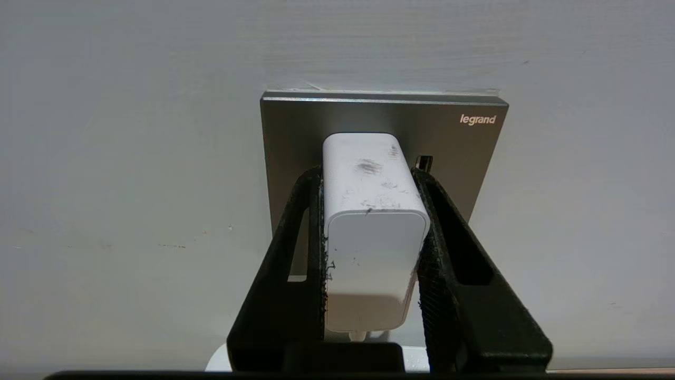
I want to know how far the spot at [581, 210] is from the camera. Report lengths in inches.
5.9 inches
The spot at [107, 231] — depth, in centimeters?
15.1 centimeters
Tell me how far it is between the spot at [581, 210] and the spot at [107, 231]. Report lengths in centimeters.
21.2 centimeters
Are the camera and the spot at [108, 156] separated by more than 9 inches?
No
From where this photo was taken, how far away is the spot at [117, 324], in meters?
0.189 meters
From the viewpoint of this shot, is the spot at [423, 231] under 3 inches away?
No
